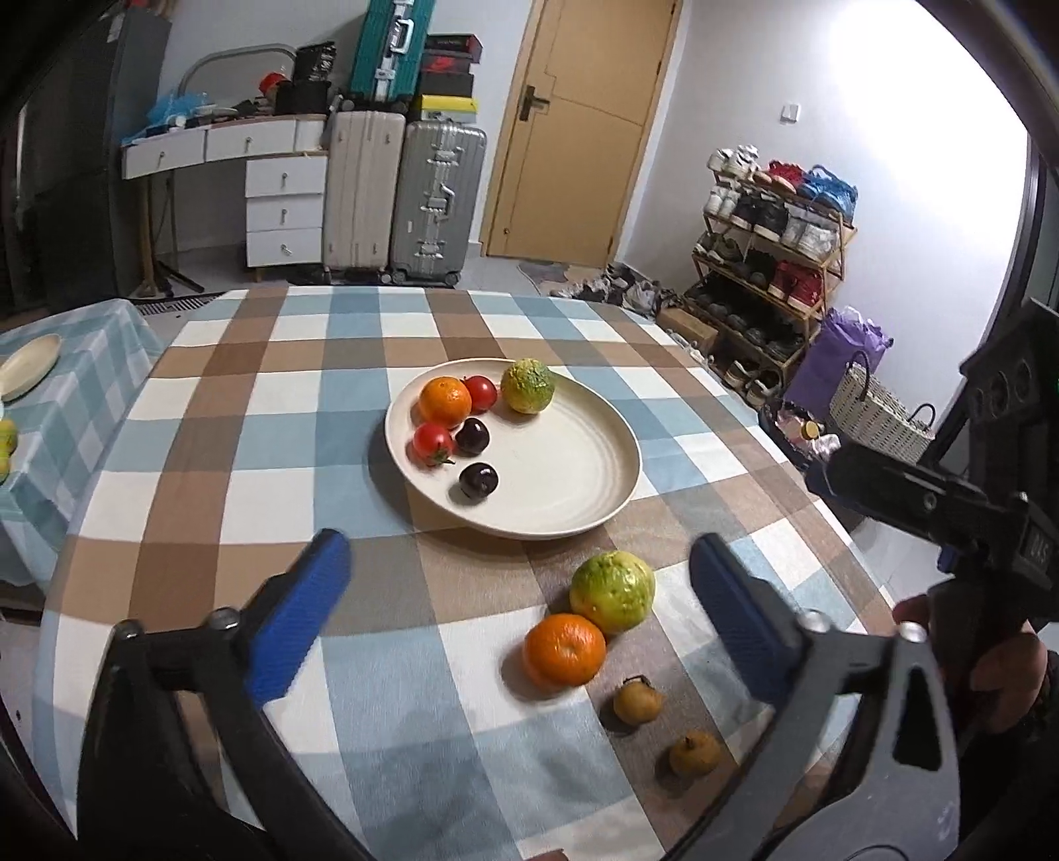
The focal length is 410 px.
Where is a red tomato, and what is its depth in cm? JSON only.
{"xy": [431, 440], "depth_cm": 27.7}
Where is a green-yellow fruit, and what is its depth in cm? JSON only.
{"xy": [527, 387], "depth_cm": 33.4}
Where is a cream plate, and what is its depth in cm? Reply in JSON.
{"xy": [568, 464], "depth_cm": 32.1}
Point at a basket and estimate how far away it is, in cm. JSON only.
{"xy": [866, 410], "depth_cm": 77.7}
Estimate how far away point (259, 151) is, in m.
1.093
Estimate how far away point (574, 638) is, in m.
0.174
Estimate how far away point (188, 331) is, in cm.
35.6
